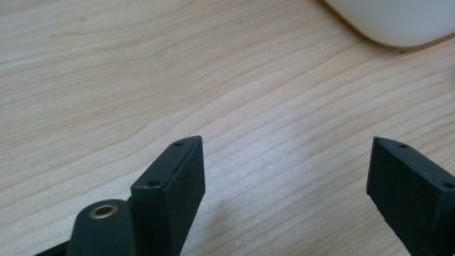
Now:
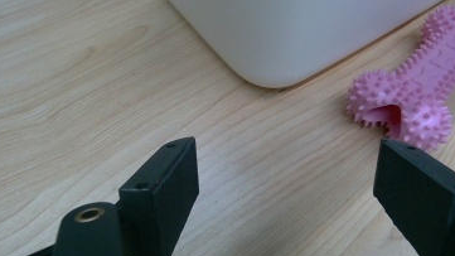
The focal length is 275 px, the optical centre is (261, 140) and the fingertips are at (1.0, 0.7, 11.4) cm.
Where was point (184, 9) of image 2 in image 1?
out of view
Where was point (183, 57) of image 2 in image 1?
[293, 10]
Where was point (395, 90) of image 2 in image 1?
out of view
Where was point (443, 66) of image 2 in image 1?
out of view
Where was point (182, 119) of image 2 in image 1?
[295, 68]
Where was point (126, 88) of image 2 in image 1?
[234, 34]
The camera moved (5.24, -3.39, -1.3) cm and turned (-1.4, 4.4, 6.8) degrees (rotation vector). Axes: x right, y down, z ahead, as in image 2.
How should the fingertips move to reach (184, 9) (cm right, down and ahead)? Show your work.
Same point in image 1: out of view, so can't triangulate
Depth: about 18.8 cm
Right of the camera = (x - centre x) * depth / focal length = (184 - 261) * 18.8 / 275 = -5.3 cm
Down from the camera = (y - centre y) * depth / focal length = (9 - 140) * 18.8 / 275 = -9.0 cm
From the fingertips = (right, down, depth) - fingertips = (-5.3, -9.0, 18.8) - (1.0, 0.7, 11.4) = (-6.3, -9.7, 7.4) cm
Would the fingertips close on that exact spot? no
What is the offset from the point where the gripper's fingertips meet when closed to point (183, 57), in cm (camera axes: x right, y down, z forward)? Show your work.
Same point in image 1: (293, 10)
Lens distortion: small
Corrected for the turn = (293, 10) rotated by (1.4, -4.4, -6.8) degrees = (256, 1)
Parallax in x = 256 - 183 = 73 px
Pixels from centre = 256 - 261 = -5 px
Depth = (focal length * move right - pixels from centre * move ahead) / parallax = (275 * 5.24 - (-5) * (-1.3)) / 73 = (1441 - 6.5) / 73 = 1434.5 / 73 = 19.7 cm
Right of the camera = (x - centre x) * depth / focal length = (183 - 261) * 19.7 / 275 = -5.6 cm
Down from the camera = (y - centre y) * depth / focal length = (57 - 140) * 19.7 / 275 = -5.9 cm
From the fingertips = (right, down, depth) - fingertips = (-5.6, -5.9, 19.7) - (1.0, 0.7, 11.4) = (-6.6, -6.6, 8.3) cm
Would the fingertips close on that exact spot? no
